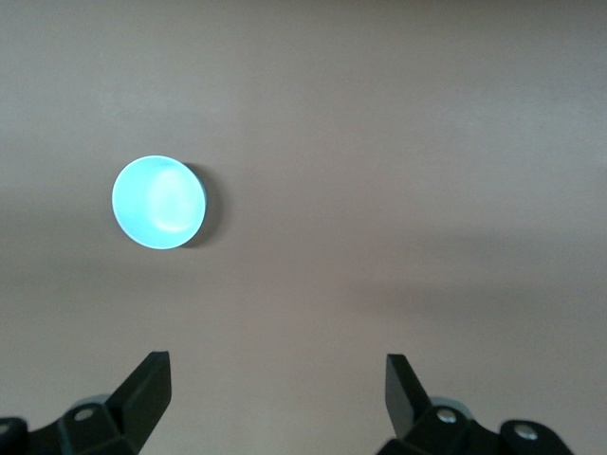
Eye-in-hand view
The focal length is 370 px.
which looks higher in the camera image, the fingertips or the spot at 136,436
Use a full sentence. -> The fingertips are higher in the camera image.
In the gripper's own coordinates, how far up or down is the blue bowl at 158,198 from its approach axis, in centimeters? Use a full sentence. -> The TCP, moving up or down in the tool frame to center on the blue bowl at 158,198, needs to go 6.2 cm up.
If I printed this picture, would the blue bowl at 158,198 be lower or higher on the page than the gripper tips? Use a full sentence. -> The blue bowl at 158,198 is higher in the picture.
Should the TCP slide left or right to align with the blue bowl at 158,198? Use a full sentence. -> Horizontally, the blue bowl at 158,198 is offset from the gripper to the left.
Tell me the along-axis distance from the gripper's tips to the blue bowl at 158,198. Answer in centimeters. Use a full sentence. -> Measured along the approach axis, the fingertips are short of the blue bowl at 158,198 by 34.8 cm.
